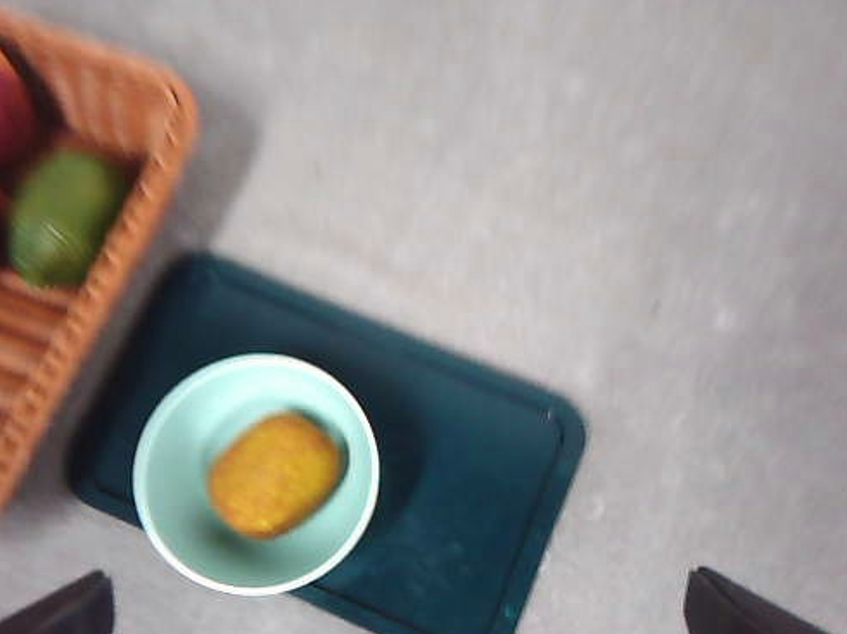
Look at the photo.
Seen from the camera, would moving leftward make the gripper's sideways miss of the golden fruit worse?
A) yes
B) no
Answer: B
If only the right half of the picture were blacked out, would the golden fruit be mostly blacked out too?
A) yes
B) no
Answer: B
